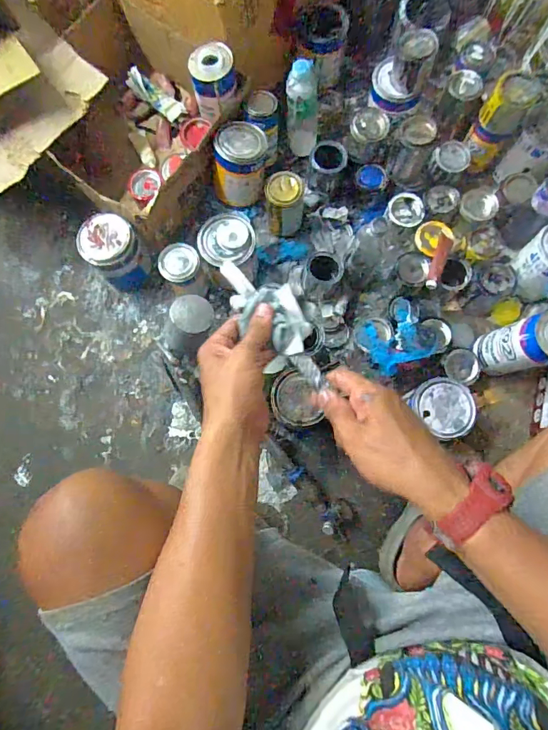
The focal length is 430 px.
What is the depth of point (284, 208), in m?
0.82
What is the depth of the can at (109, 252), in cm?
84.2
